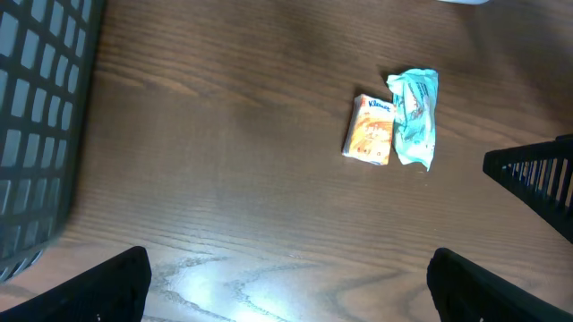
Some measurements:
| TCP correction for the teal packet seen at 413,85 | right 145 mm, up 3 mm |
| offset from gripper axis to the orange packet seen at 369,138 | right 92 mm, down 51 mm |
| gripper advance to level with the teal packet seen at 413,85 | 272 mm |
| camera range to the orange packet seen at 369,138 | 333 mm |
